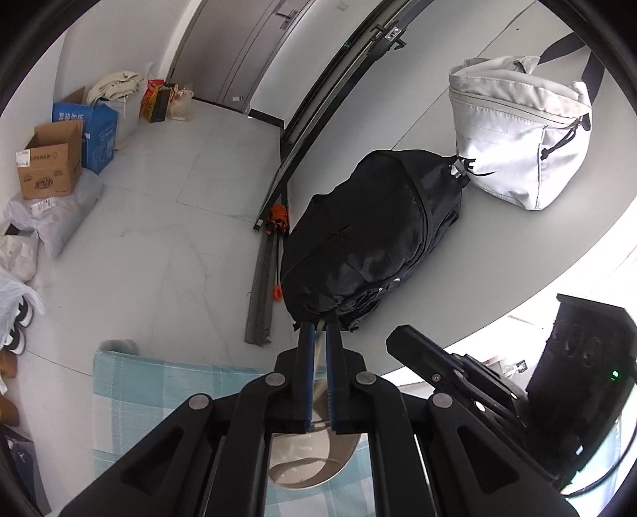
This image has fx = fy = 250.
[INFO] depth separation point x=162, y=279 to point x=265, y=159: 78.6 centimeters
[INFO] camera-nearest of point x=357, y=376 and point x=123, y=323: point x=357, y=376
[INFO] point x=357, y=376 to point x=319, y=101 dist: 186.8 centimeters
